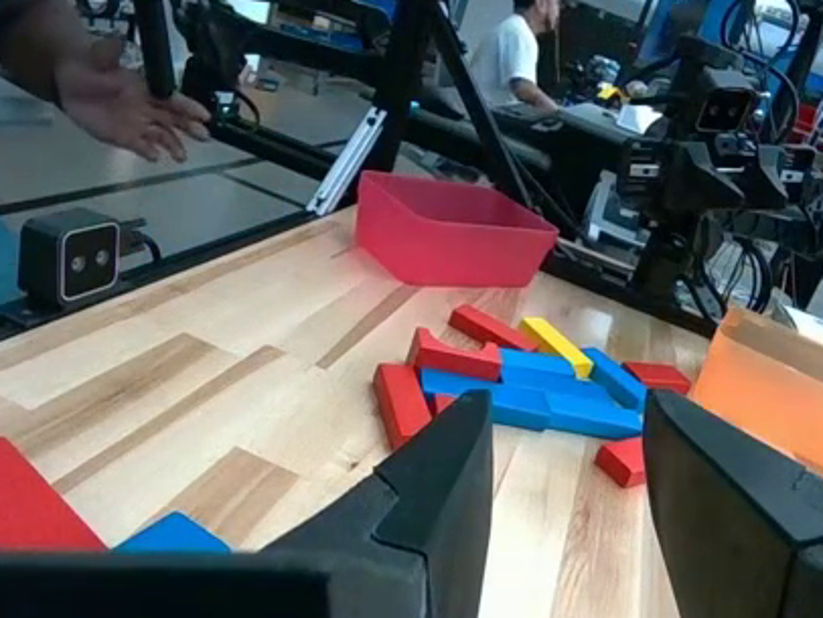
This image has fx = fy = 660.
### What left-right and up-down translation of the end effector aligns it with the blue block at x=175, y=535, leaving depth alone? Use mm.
Left: 136 millimeters; down: 111 millimeters

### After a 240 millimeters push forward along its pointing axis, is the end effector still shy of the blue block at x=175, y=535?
No

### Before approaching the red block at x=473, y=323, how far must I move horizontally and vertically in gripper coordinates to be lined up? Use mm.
Left: 38 millimeters; down: 145 millimeters

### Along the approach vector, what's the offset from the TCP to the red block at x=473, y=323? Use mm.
404 millimeters

